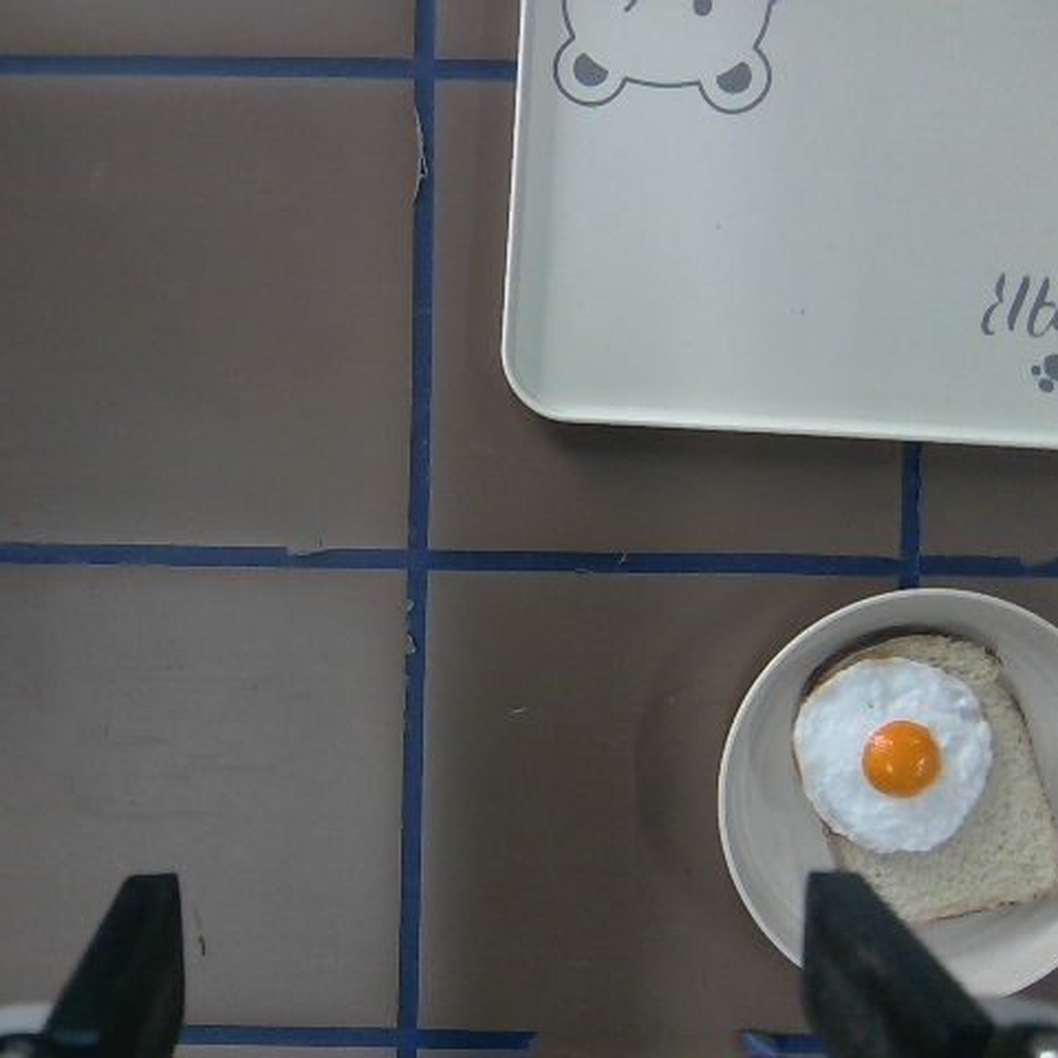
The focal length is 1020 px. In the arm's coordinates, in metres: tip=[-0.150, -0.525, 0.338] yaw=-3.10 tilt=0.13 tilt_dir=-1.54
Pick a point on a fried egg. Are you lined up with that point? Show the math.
Fried egg: at (891, 737)
Spot straight below the gripper: (436, 664)
Offset right in the picture ~ 0.209 m
Offset up in the picture ~ -0.034 m
Picture right, in the arm's axes = (cos(yaw), sin(yaw)) = (cos(-3.10), sin(-3.10)) = (-0.999, -0.042)
Picture up, in the arm's axes = (-sin(yaw), cos(yaw)) = (0.042, -0.999)
Move = offset right * picture right + offset up * picture up = 0.209 * (-0.999, -0.042) + (-0.034) * (0.042, -0.999) = (-0.210, 0.025) m
Target = tip + move = (-0.150, -0.525) + (-0.210, 0.025) = (-0.360, -0.500) m
Distance to move = sqrt((-0.210)**2 + 0.025**2) = 0.211 m
Lined up (within 0.02 m)? 0.211 >= 0.02, so no
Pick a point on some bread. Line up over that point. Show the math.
Bread: at (1003, 858)
Spot straight below the gripper: (436, 664)
Offset right in the picture ~ 0.266 m
Offset up in the picture ~ -0.094 m
Picture right, in the arm's axes = (cos(yaw), sin(yaw)) = (cos(-3.10), sin(-3.10)) = (-0.999, -0.042)
Picture up, in the arm's axes = (-sin(yaw), cos(yaw)) = (0.042, -0.999)
Move = offset right * picture right + offset up * picture up = 0.266 * (-0.999, -0.042) + (-0.094) * (0.042, -0.999) = (-0.270, 0.083) m
Target = tip + move = (-0.150, -0.525) + (-0.270, 0.083) = (-0.420, -0.442) m
Distance to move = sqrt((-0.270)**2 + 0.083**2) = 0.282 m
Lined up already (within 0.02 m)? 0.282 >= 0.02, so no
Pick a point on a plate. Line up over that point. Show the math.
Plate: at (1003, 948)
Spot straight below the gripper: (436, 664)
Offset right in the picture ~ 0.267 m
Offset up in the picture ~ -0.139 m
Picture right, in the arm's axes = (cos(yaw), sin(yaw)) = (cos(-3.10), sin(-3.10)) = (-0.999, -0.042)
Picture up, in the arm's axes = (-sin(yaw), cos(yaw)) = (0.042, -0.999)
Move = offset right * picture right + offset up * picture up = 0.267 * (-0.999, -0.042) + (-0.139) * (0.042, -0.999) = (-0.273, 0.128) m
Target = tip + move = (-0.150, -0.525) + (-0.273, 0.128) = (-0.423, -0.397) m
Distance to move = sqrt((-0.273)**2 + 0.128**2) = 0.302 m
Lined up already (within 0.02 m)? 0.302 >= 0.02, so no
